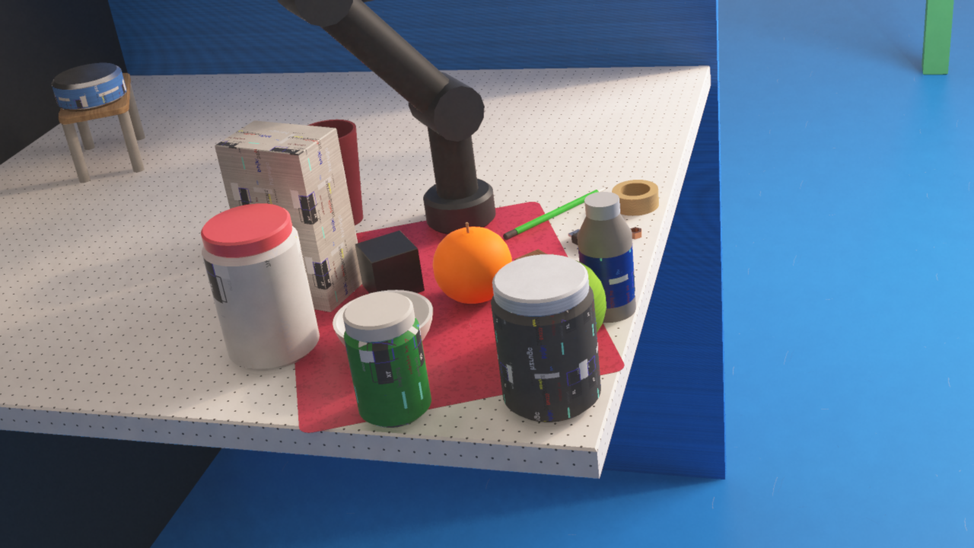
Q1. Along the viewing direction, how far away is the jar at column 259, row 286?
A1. About 1002 mm.

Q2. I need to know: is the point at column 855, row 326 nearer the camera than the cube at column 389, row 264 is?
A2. No

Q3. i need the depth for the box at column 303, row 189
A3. 1065 mm, roughly.

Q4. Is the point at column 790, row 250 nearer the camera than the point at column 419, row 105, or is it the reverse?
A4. The point at column 419, row 105 is in front.

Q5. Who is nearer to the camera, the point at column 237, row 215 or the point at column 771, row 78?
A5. The point at column 237, row 215 is closer.

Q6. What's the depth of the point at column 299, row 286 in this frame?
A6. The depth is 1030 mm.

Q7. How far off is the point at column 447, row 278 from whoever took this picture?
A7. I'd say 1079 mm.

